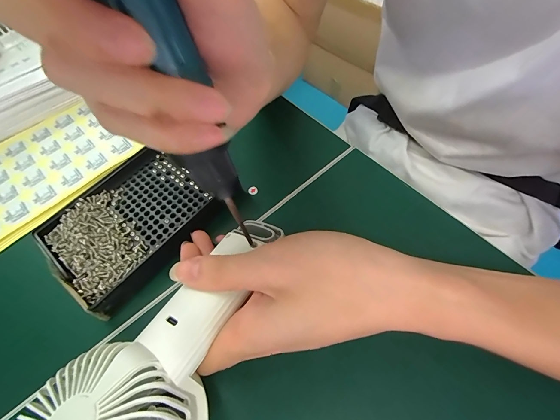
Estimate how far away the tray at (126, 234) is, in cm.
23.2
